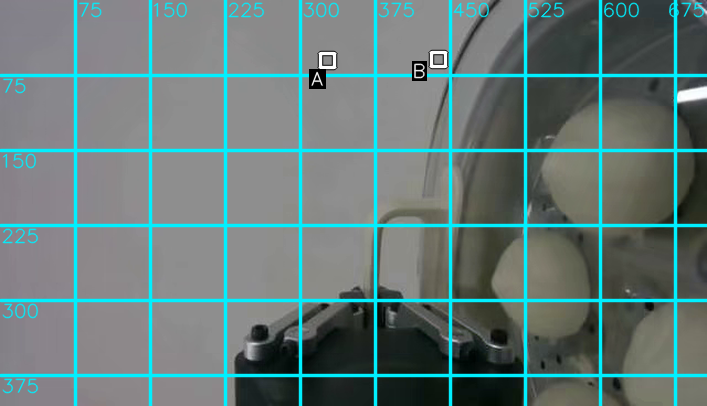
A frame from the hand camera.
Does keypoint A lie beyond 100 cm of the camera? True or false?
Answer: false
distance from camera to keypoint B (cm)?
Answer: approx. 47.1 cm
